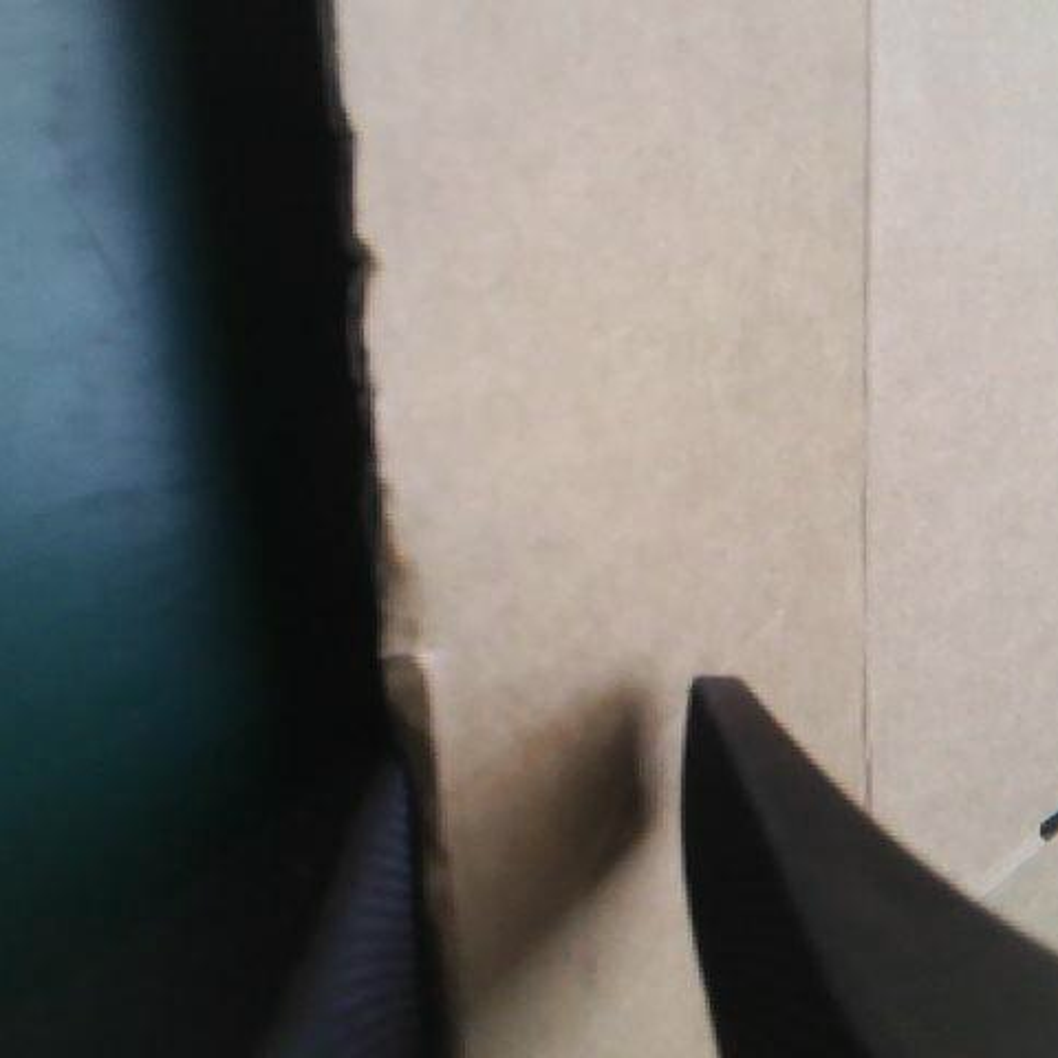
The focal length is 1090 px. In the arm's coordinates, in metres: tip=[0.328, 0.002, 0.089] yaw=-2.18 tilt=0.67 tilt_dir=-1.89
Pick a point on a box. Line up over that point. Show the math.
Box: pixel (607, 333)
Where the gripper would land: (544, 747)
Gap right in the picture ≈ 0.013 m
Gap up in the picture ≈ 0.046 m
Picture right, in the arm's axes = (cos(yaw), sin(yaw)) = (cos(-2.18), sin(-2.18)) = (-0.572, -0.820)
Picture up, in the arm's axes = (-sin(yaw), cos(yaw)) = (0.820, -0.572)
Move = gap right × picture right + gap up × picture up = 0.013 × (-0.572, -0.820) + 0.046 × (0.820, -0.572) = (0.030, -0.037) m
Target = tip + move = (0.328, 0.002) + (0.030, -0.037) = (0.358, -0.035) m
Length of the move = √(0.030² + (-0.037)²) = 0.048 m
Lined up before the move (within 0.02 m)? 0.048 ≥ 0.02, so no
